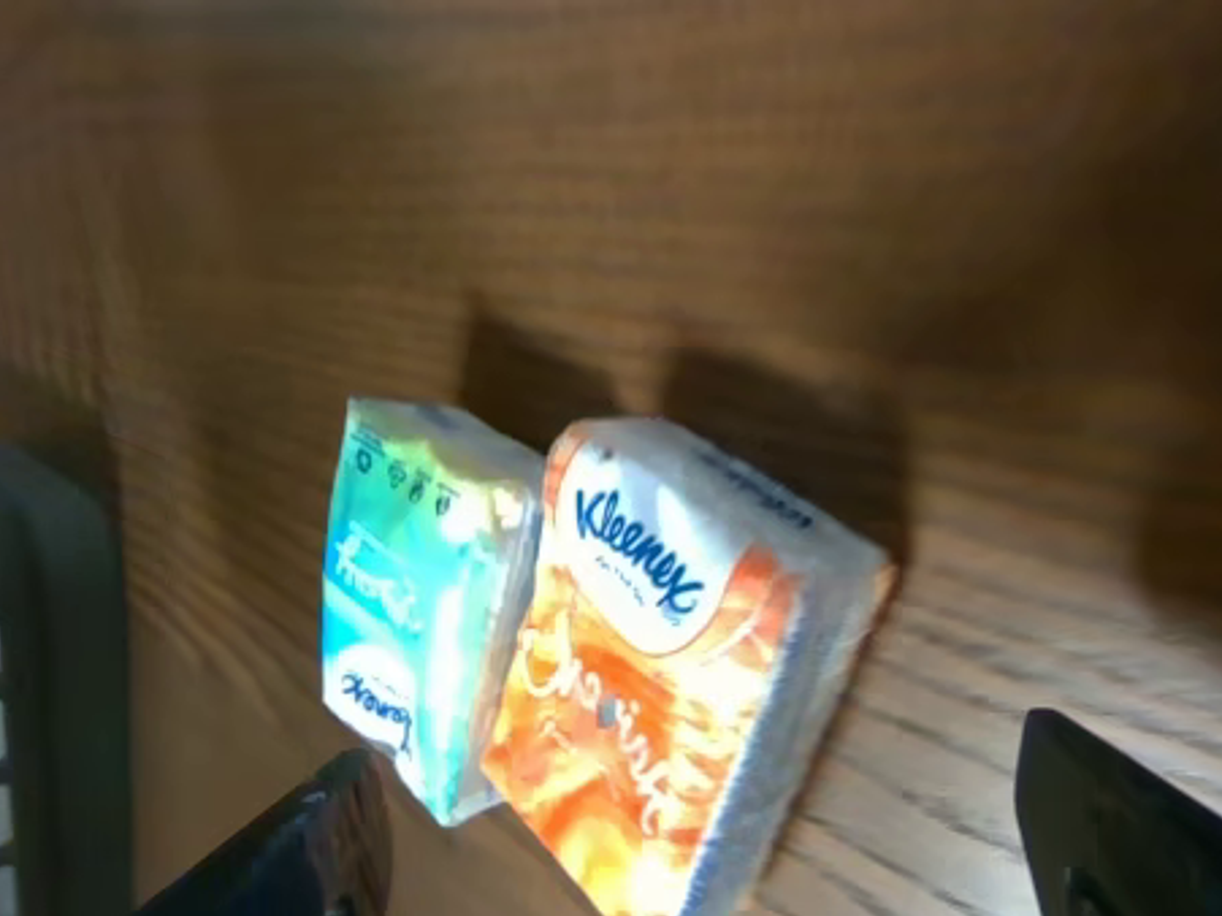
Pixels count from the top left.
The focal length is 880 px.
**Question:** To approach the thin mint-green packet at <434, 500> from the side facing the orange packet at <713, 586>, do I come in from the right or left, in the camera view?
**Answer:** right

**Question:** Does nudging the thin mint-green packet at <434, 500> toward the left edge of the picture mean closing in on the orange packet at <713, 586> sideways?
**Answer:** no

